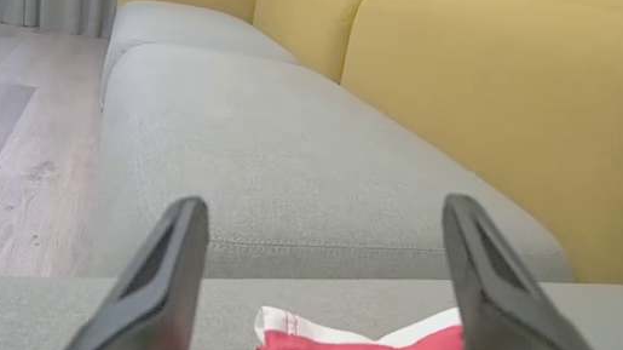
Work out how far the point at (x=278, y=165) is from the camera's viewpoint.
72.6 cm
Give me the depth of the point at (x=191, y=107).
91.8 cm
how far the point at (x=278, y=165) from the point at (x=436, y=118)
54.9 cm
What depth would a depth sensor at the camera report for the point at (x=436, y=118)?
118.1 cm
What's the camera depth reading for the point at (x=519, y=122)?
94.4 cm
